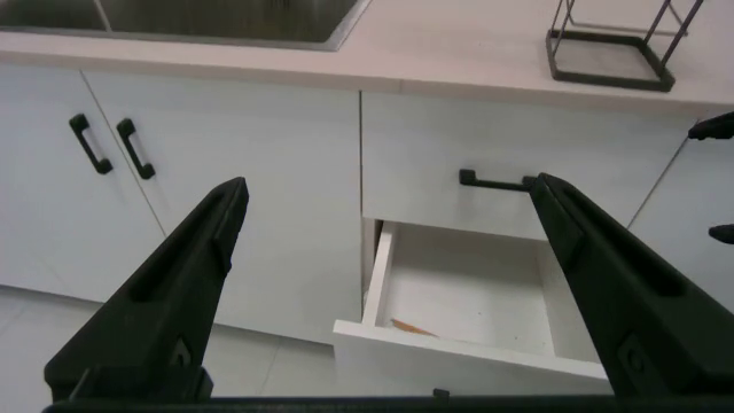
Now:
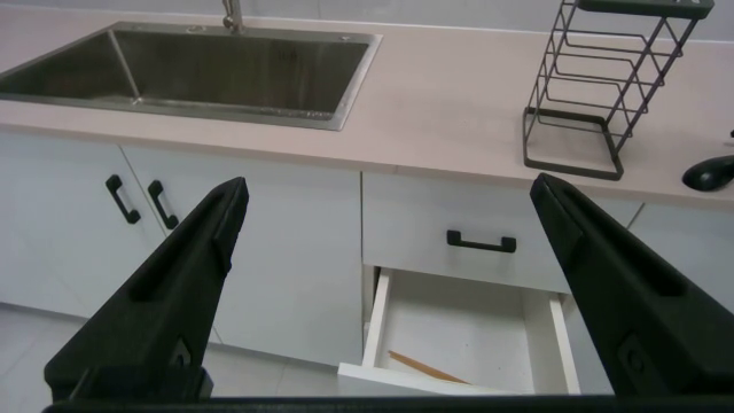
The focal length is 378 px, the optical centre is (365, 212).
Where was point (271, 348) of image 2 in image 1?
[262, 325]
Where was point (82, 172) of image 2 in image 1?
[42, 111]
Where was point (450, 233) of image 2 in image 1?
[463, 173]
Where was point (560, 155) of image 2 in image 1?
[593, 70]
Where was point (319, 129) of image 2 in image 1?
[314, 50]
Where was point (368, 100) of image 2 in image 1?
[368, 28]
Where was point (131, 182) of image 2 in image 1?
[98, 122]
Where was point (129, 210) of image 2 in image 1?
[98, 158]
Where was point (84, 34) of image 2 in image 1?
out of view
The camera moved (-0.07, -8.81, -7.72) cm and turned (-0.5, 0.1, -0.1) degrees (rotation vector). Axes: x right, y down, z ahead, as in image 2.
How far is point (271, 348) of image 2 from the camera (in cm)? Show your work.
Same point in image 1: (262, 325)
Lens distortion: small
With the camera's turn undone = (262, 325) rotated by (0.5, -0.1, 0.1) degrees = (261, 321)
Shift in y = 321 − 348 = -27 px
Pixels from centre = 321 − 212 = 109 px
Depth = (focal length × move down − pixels from centre × move ahead) / shift = (378 × (-8.81) − 109 × (-7.72)) / (-27) = (-3330.18 − (-841.48)) / (-27) = -2488.7 / (-27) = 92.2 cm
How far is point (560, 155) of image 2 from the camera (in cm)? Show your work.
Same point in image 1: (593, 70)
Lens distortion: small
With the camera's turn undone = (593, 70) rotated by (0.5, -0.1, 0.1) degrees = (593, 67)
Shift in y = 67 − 155 = -88 px
Pixels from centre = 67 − 212 = -145 px
Depth = (focal length × move down − pixels from centre × move ahead) / shift = (378 × (-8.81) − (-145) × (-7.72)) / (-88) = (-3330.18 − 1119.4) / (-88) = -4449.58 / (-88) = 50.6 cm
